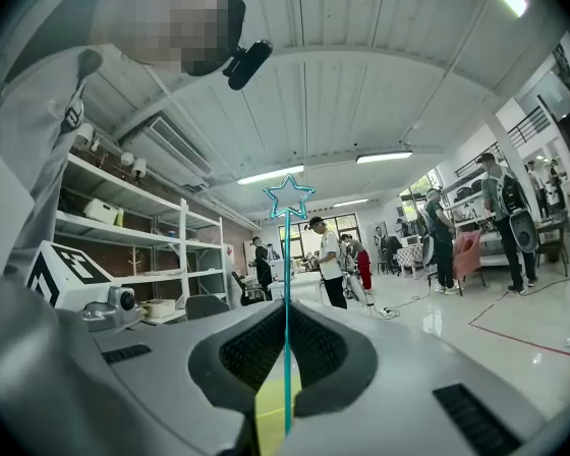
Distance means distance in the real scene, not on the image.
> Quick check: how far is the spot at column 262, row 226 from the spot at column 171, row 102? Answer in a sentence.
I get 422 cm.
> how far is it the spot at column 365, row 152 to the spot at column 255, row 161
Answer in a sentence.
It's about 219 cm.
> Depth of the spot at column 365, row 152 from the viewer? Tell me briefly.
Estimated at 268 cm.
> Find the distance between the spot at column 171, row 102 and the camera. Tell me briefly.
Estimated at 109 cm.
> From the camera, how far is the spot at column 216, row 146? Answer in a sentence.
The spot at column 216, row 146 sits about 212 cm away.
